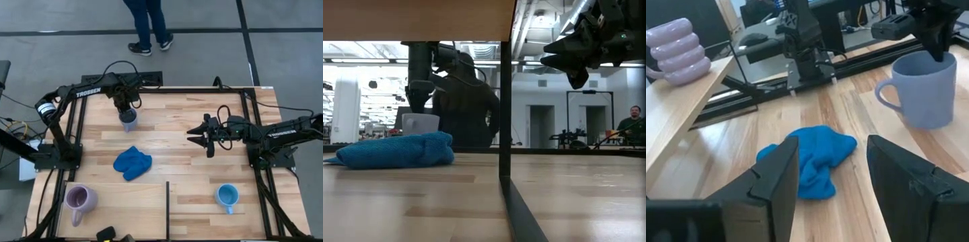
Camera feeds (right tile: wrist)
Query: Does the mug @ <921, 88> appear on the right-hand side relative to the gripper?
Result: yep
Query: How far forward, along the gripper's axis, is the mug @ <921, 88> from the tips of the jaws (cm)? Roughly is fine. Write numbers in words.
Result: twenty-three centimetres
